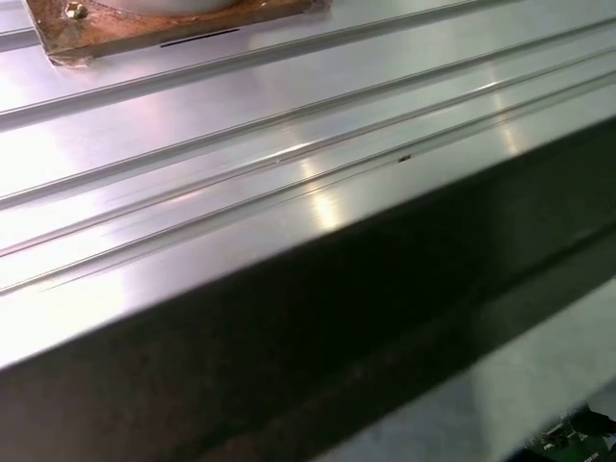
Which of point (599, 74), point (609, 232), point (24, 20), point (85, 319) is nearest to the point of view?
point (85, 319)

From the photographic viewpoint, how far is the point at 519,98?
0.822ft

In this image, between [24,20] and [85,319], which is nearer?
[85,319]

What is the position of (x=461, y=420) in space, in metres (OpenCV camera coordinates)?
(0.076, 0.090, 0.185)

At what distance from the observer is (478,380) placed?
0.19m

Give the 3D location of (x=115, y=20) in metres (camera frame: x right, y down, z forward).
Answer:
(-0.096, -0.108, 0.189)

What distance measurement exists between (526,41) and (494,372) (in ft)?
0.73

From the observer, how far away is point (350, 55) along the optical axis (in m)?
0.23

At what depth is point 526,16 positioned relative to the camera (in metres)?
0.27

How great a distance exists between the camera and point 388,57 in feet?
0.77

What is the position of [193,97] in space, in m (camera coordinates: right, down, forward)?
(-0.060, -0.073, 0.203)

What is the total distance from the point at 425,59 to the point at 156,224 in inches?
7.51

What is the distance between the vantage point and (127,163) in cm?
18.8

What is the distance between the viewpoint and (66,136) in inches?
7.23

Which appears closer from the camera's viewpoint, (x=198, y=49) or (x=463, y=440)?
(x=463, y=440)

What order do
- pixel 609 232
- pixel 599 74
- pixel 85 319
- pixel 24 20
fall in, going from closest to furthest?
pixel 85 319, pixel 24 20, pixel 609 232, pixel 599 74

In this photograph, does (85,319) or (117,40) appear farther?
(117,40)

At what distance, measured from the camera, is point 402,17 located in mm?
242

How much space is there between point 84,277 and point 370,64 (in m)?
0.20

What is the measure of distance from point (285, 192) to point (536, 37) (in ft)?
0.71

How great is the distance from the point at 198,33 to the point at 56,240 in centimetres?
13.0

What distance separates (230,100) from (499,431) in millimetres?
220

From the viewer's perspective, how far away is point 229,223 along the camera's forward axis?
19.2cm
